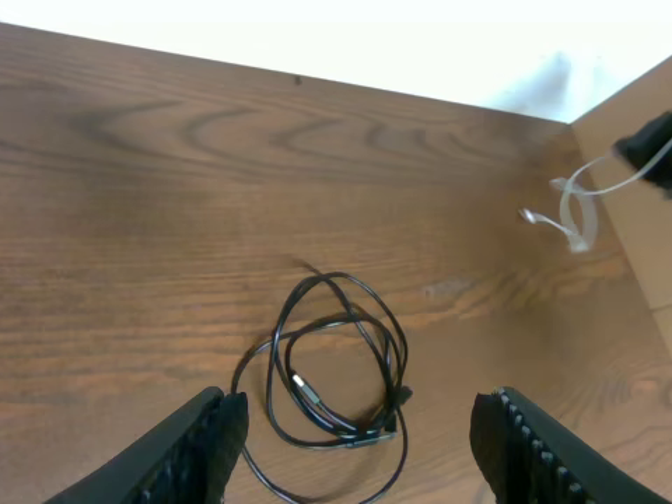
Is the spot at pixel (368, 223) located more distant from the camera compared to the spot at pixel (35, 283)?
yes
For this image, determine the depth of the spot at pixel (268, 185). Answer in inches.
Maybe 20.1 inches.
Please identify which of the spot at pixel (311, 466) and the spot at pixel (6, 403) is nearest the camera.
The spot at pixel (6, 403), by the look of it.
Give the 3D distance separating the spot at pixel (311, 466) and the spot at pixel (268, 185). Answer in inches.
11.5 inches or so.
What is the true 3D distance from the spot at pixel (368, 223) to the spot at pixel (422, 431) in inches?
I'd say 9.8 inches.
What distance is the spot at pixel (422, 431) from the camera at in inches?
That's 19.2 inches.
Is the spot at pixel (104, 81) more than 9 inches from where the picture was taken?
yes
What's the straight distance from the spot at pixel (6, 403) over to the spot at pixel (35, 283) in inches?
Close to 3.6 inches.
